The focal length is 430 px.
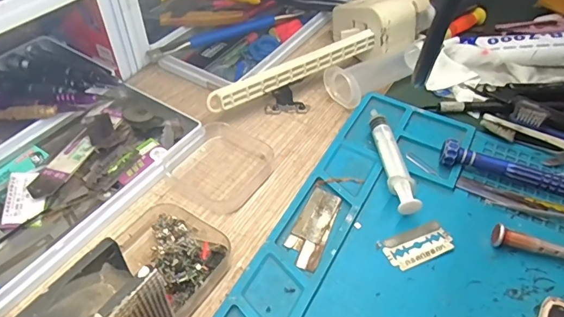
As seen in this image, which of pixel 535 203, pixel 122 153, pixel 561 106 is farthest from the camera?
pixel 561 106

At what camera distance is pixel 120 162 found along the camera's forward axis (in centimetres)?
30.4

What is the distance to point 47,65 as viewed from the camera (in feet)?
1.189

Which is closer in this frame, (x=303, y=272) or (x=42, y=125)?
(x=303, y=272)

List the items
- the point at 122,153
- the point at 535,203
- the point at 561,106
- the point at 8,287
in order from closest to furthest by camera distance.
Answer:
the point at 8,287 → the point at 535,203 → the point at 122,153 → the point at 561,106

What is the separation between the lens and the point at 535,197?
285 millimetres

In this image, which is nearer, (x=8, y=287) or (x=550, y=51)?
(x=8, y=287)

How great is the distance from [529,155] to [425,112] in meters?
0.080

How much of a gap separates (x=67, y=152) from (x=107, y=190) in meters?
0.049

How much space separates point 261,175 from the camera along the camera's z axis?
11.97 inches

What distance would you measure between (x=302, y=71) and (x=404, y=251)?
0.535ft

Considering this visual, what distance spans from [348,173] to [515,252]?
111mm

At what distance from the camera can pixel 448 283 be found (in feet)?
0.802

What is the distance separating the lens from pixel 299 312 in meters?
0.229

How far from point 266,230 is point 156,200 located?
0.078m

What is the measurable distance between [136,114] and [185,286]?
16.4 cm

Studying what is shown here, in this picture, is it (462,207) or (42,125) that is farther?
(42,125)

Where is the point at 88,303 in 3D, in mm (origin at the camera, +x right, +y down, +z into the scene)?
(-67, 50, 148)

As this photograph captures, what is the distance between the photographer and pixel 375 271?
24.8 cm

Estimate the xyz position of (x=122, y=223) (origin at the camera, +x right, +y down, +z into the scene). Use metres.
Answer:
(-0.103, 0.042, 0.276)

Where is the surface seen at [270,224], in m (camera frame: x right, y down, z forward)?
(-0.007, 0.042, 0.276)

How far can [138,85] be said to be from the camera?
37.4cm

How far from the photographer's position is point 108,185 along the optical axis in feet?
0.952
